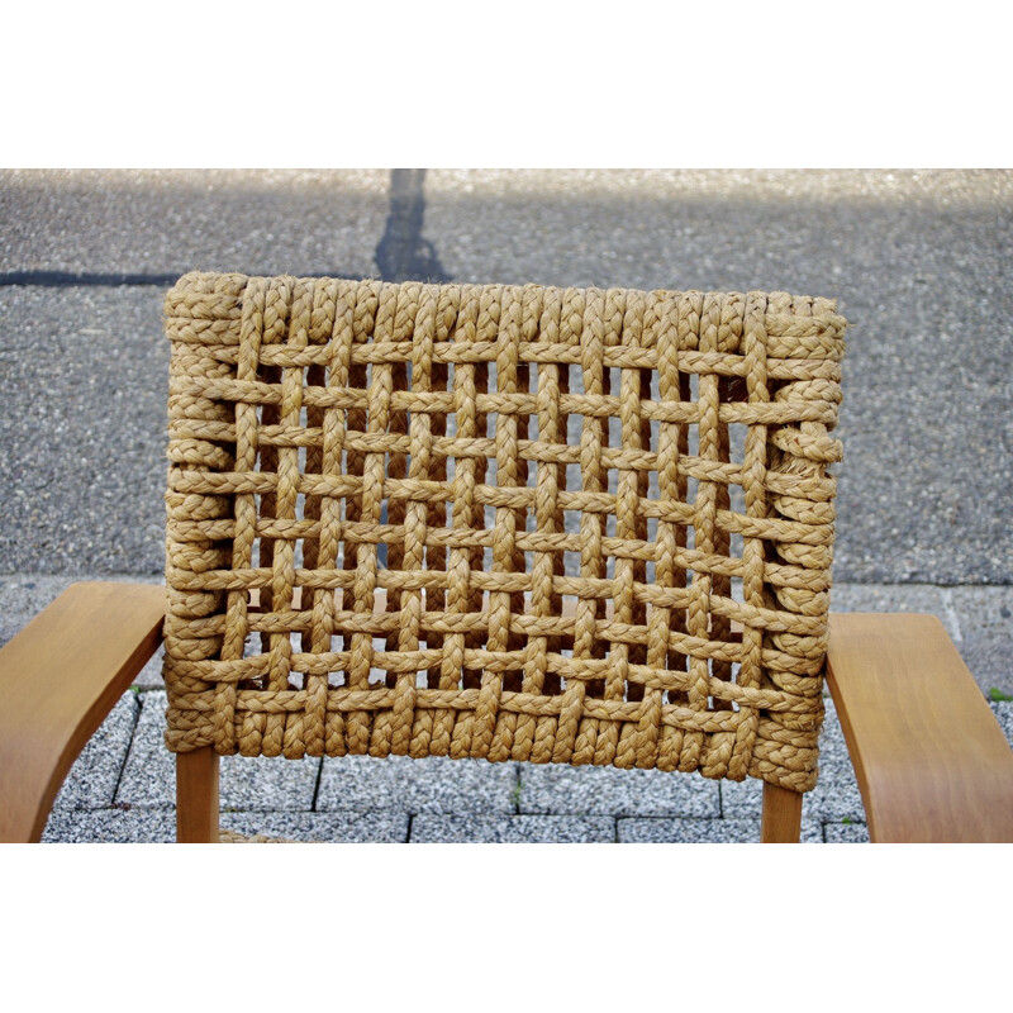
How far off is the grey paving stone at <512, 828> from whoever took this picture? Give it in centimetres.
180.1 cm
